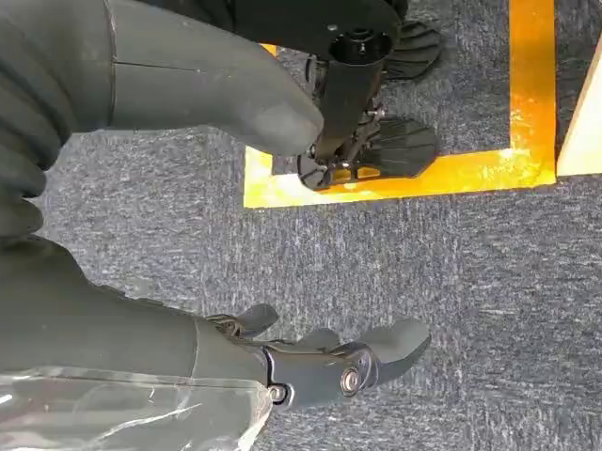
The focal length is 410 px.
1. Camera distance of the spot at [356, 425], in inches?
26.0 inches
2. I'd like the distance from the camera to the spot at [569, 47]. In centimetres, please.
59.1 centimetres
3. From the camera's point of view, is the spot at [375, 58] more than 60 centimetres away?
no
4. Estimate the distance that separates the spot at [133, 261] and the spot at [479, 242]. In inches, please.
28.8 inches
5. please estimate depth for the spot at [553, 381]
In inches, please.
21.5 inches
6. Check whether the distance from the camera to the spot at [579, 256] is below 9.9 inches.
no
